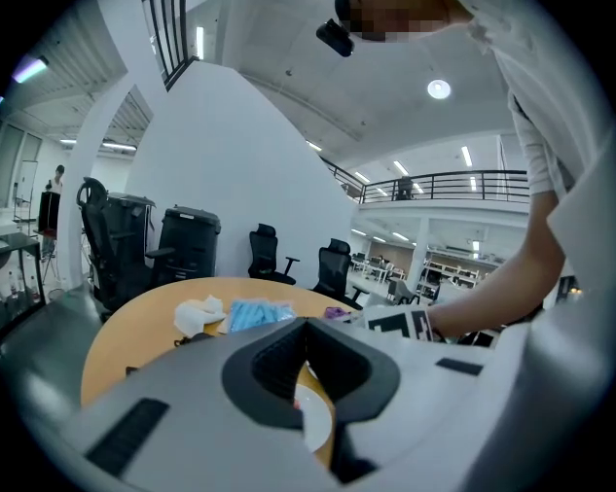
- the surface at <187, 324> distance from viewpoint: 0.27 m
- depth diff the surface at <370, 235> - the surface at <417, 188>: 2.31 m
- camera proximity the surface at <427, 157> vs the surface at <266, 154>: the surface at <266, 154>
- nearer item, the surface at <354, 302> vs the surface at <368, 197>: the surface at <354, 302>
